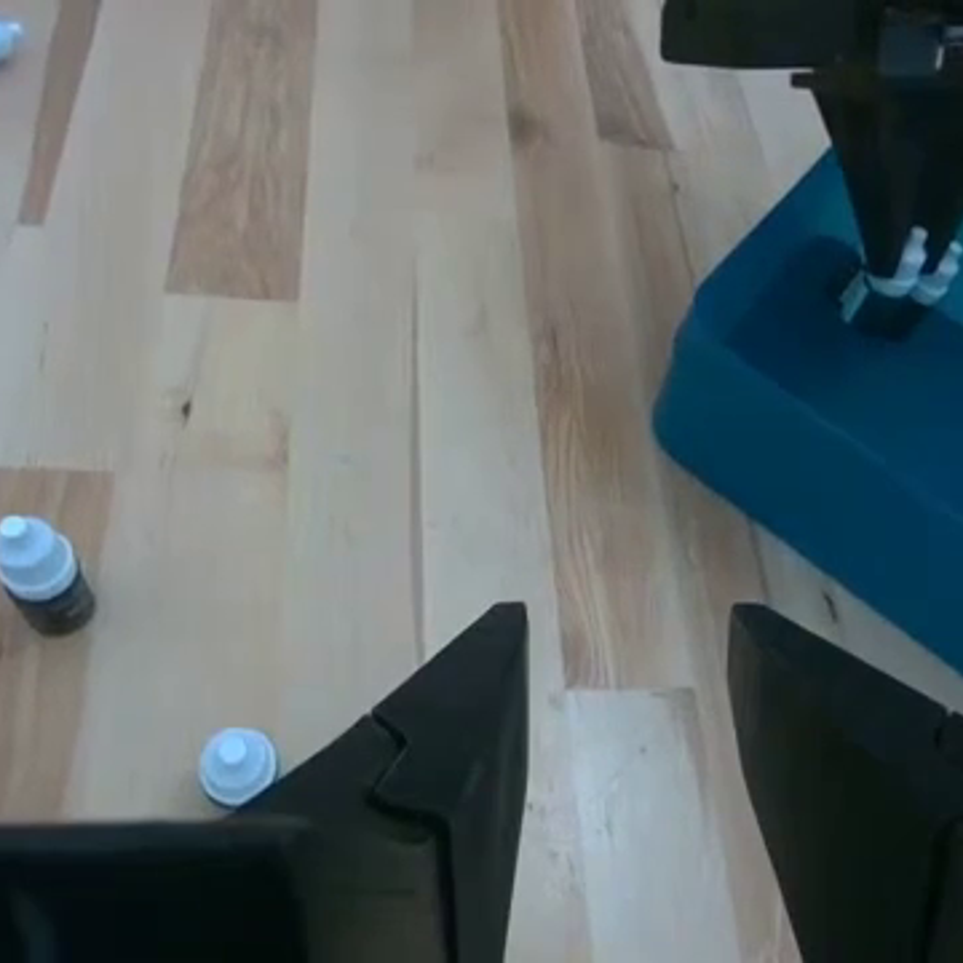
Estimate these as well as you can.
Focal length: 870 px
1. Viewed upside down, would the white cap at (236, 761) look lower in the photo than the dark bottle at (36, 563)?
No.
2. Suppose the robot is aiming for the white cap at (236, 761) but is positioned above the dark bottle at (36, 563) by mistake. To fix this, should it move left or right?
Right.
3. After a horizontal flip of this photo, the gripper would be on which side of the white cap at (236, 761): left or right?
Left.
